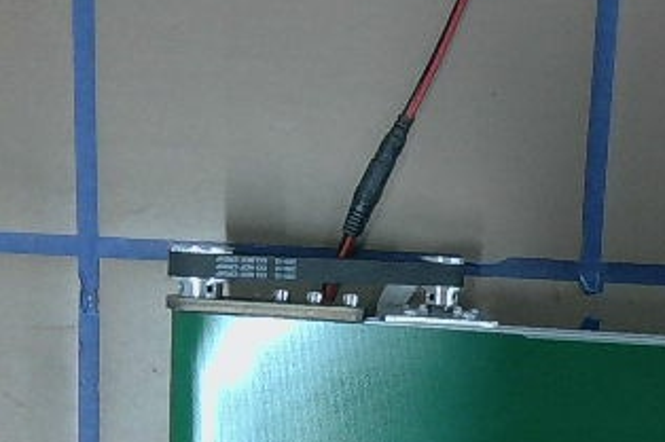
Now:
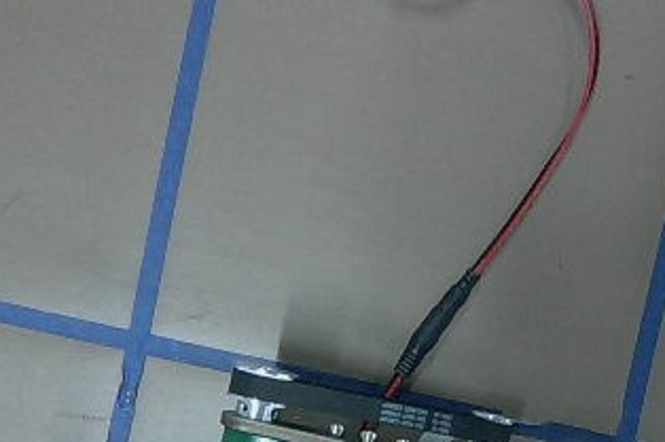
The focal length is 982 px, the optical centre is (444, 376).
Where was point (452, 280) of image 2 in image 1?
[385, 128]
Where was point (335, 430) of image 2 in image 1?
[280, 295]
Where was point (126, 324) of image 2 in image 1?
[73, 230]
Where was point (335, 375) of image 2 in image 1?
[284, 246]
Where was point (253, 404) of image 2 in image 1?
[193, 283]
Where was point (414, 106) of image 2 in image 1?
out of view
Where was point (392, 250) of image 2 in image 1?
[320, 109]
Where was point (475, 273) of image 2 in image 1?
[407, 117]
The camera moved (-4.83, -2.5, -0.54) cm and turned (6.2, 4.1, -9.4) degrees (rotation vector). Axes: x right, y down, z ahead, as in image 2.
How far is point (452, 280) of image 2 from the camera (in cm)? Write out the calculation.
Match in image 1: (385, 128)
Lens distortion: small
Without the rotation = (385, 128) rotated by (-6.2, -4.1, 9.4) degrees = (349, 225)
Disparity in x = 349 - 452 = -103 px
Pixels from centre = 349 - 444 = -95 px
Depth = (focal length * move right - pixels from centre * move ahead) / disparity = (982 * (-4.83) - (-95) * (-0.54)) / (-103) = (-4743.06 - 51.3) / (-103) = -4794.36 / (-103) = 46.5 cm
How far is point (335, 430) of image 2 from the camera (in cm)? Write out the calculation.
Match in image 1: (280, 295)
Lens distortion: small
Without the rotation = (280, 295) rotated by (-6.2, -4.1, 9.4) degrees = (215, 369)
Disparity in x = 215 - 335 = -120 px
Pixels from centre = 215 - 444 = -229 px
Depth = (focal length * move right - pixels from centre * move ahead) / disparity = (982 * (-4.83) - (-229) * (-0.54)) / (-120) = (-4743.06 - 123.66) / (-120) = -4866.72 / (-120) = 40.6 cm
